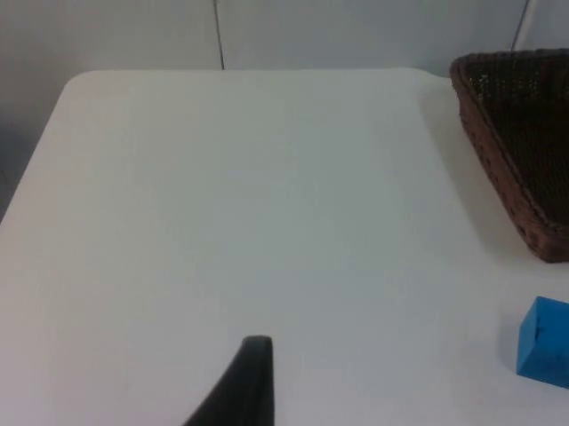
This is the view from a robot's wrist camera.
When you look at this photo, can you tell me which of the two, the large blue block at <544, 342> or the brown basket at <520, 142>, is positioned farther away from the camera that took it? The brown basket.
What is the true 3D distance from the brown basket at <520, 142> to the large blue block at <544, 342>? 30.4 centimetres.
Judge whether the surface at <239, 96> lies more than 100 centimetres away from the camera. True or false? False.
